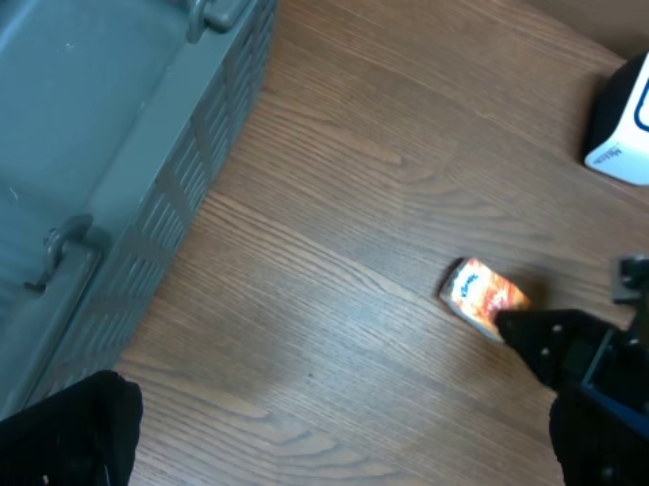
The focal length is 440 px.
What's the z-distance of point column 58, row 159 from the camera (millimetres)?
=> 404
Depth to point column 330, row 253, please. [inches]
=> 17
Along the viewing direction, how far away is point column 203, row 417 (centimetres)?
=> 40
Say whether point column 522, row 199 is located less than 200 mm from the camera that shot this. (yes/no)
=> No.
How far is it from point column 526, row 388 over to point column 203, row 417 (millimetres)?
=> 315
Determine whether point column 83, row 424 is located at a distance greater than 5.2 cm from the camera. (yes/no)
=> Yes.
